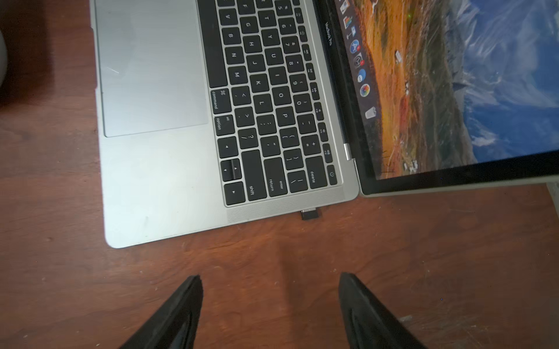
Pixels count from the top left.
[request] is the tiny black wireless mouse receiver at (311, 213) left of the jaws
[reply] no
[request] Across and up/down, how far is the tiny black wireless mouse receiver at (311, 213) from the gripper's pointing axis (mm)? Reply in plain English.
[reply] Move 37mm right and 24mm down.
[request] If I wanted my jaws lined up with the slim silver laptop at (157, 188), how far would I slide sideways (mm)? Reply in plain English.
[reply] Approximately 95mm left.
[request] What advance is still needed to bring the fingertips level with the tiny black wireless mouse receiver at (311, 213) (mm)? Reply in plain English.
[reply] 81mm ahead.
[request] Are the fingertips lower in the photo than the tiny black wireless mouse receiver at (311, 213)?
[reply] Yes.
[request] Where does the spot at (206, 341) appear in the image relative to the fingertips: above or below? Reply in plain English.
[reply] In the image, the spot at (206, 341) is below the fingertips.
